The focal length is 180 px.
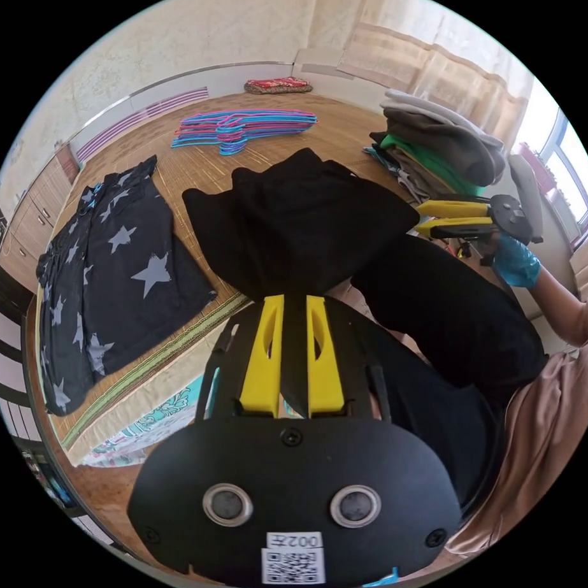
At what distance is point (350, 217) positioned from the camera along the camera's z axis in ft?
0.672

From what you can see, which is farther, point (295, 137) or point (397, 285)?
point (295, 137)

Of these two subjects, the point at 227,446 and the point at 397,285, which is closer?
the point at 227,446

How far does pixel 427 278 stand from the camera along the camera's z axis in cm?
21.0

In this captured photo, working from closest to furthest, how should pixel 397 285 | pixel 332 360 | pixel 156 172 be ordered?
pixel 332 360 → pixel 397 285 → pixel 156 172

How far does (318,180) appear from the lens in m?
0.228

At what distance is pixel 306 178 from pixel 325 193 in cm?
4.1

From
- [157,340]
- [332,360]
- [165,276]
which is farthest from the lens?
[165,276]

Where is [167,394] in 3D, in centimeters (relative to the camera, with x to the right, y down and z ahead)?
(-13.6, 10.7, 14.7)

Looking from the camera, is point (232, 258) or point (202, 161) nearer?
point (232, 258)

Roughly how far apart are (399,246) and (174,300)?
31.5cm

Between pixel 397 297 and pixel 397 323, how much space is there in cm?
4.9

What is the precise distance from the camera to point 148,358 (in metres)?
0.157

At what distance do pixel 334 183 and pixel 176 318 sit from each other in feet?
0.891

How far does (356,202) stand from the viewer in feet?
0.705

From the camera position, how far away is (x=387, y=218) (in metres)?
0.202

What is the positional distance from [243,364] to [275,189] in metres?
0.216

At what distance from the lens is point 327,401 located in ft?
0.199

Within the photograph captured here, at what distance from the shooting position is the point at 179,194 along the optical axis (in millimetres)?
264

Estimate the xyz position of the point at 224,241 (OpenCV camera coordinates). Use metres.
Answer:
(-0.083, -0.062, 0.201)

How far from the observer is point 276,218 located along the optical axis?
0.199 metres

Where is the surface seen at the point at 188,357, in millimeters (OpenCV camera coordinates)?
(-111, 66, 164)
